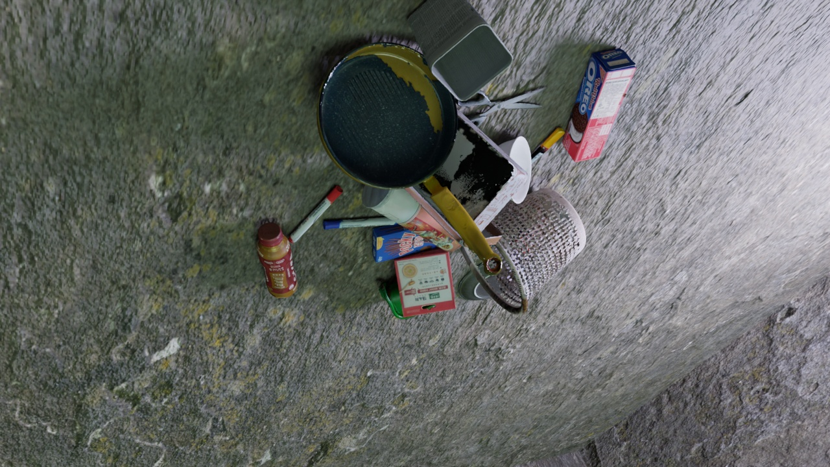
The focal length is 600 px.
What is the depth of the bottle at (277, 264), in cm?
106.9
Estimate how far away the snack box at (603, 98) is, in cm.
103.8
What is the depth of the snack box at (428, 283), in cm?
123.1
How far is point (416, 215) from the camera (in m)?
1.031
